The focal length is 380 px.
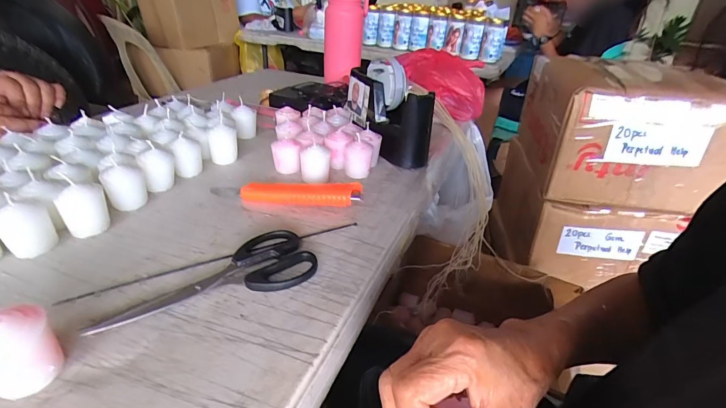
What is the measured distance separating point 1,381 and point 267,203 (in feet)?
0.841

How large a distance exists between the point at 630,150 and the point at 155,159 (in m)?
0.738

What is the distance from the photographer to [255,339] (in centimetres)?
27.2

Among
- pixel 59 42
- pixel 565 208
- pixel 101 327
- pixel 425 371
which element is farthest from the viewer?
pixel 59 42

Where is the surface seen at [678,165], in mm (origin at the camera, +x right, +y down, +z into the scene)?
(542, -66, 647)

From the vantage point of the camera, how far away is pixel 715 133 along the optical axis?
61.9cm

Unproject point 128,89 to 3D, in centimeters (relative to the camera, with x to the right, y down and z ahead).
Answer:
(-143.6, -70.4, 230.6)

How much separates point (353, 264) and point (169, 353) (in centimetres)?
16.3

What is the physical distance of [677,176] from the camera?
0.658 metres

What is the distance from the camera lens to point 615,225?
73.6 cm

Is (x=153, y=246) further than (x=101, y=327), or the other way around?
(x=153, y=246)

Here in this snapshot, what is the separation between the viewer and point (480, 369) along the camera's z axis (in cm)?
21.5

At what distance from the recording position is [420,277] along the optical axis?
882 millimetres

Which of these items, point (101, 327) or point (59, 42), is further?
point (59, 42)

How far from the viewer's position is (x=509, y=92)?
171.7 centimetres

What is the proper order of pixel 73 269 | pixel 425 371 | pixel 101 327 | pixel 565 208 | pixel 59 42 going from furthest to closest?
pixel 59 42, pixel 565 208, pixel 73 269, pixel 101 327, pixel 425 371

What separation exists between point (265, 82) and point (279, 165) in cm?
71.2

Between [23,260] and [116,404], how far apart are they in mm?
196

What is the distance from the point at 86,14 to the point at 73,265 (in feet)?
8.448

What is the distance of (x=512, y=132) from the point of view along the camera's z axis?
1.755 metres

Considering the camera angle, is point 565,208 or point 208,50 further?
point 208,50

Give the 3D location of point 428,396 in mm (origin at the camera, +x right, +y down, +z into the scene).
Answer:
(37, 107, 209)

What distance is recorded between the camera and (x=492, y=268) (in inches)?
29.80
